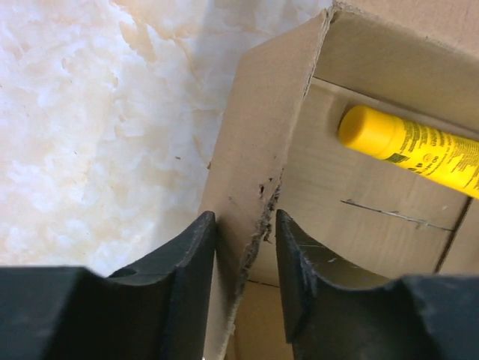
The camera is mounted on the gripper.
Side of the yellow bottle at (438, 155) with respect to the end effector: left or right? Right.
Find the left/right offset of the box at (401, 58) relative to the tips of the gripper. Right: 7.0 centimeters.
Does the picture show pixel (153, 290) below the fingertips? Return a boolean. True.
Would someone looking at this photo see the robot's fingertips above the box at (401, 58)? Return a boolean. False.
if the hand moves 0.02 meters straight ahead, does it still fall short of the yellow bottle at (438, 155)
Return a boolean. True
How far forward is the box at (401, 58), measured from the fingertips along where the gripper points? Approximately 4.6 centimeters.
